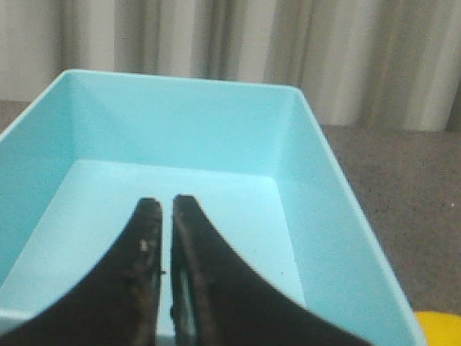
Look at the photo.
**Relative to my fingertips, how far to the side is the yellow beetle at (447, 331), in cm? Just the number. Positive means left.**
-16.8

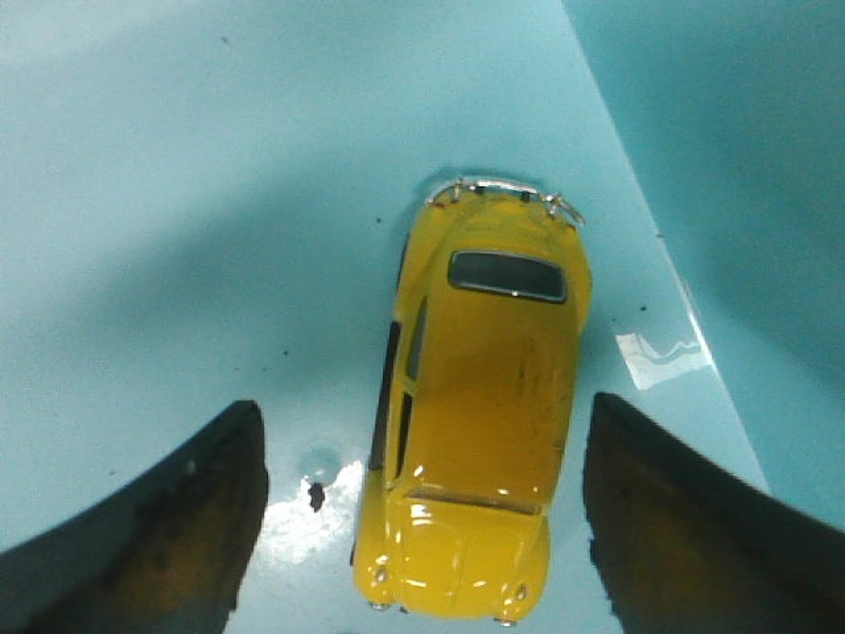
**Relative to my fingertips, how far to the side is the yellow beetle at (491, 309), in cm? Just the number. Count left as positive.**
-1.5

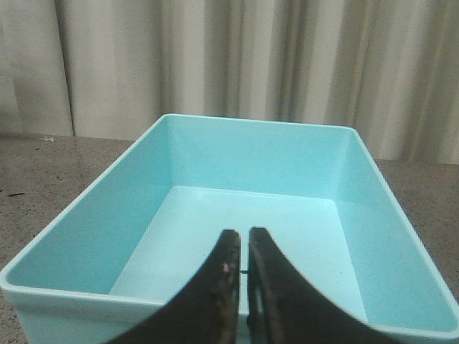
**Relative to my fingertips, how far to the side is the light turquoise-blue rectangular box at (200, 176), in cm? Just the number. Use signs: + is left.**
5.2

